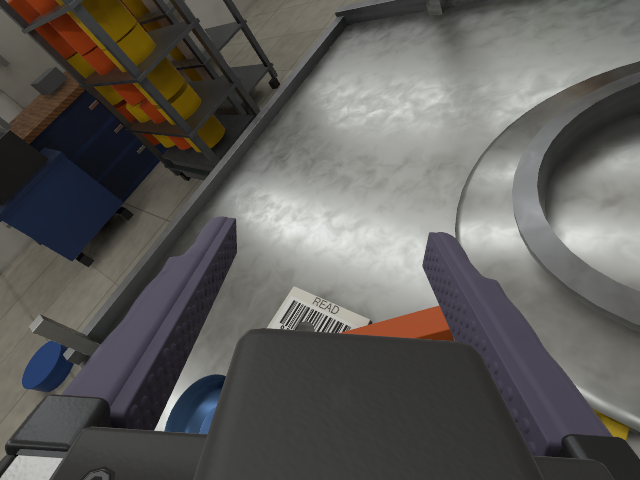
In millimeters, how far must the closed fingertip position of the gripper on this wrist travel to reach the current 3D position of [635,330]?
552

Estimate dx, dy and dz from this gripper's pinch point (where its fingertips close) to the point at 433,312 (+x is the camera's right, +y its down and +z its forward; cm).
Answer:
(18.9, 12.3, 50.0)

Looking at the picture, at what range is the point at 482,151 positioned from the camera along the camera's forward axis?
892 mm

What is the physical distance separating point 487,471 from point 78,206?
11.516ft

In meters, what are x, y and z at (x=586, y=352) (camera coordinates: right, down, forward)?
(0.378, 0.160, 0.555)

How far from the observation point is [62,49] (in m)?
2.569

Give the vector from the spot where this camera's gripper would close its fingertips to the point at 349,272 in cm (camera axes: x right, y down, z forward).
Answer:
(6.1, 7.1, 70.0)

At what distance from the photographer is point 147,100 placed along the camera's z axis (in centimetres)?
261.4

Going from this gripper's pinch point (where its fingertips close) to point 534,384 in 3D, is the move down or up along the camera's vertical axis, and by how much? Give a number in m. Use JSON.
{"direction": "down", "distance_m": 0.031}

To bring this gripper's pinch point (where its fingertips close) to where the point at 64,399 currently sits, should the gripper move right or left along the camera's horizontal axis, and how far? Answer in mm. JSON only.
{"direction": "left", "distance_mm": 52}

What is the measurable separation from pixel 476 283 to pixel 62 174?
3399 mm

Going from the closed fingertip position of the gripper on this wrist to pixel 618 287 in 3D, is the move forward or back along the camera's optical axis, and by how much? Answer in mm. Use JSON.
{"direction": "forward", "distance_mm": 360}

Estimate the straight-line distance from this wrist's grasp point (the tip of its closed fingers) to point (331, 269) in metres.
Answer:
0.733

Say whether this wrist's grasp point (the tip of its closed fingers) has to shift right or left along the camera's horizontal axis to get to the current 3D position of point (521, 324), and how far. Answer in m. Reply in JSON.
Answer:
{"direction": "right", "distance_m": 0.051}

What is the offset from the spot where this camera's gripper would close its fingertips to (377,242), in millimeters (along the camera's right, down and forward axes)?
(125, 5, 712)

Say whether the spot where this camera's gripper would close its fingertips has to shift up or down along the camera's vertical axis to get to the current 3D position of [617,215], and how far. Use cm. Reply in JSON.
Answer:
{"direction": "up", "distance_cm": 4.1}

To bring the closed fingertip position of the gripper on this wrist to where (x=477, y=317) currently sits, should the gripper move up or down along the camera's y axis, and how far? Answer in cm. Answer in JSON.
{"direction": "down", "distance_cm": 2.1}

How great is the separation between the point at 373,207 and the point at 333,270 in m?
0.187

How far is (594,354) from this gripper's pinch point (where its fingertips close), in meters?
0.562

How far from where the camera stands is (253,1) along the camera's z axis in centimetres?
544.0
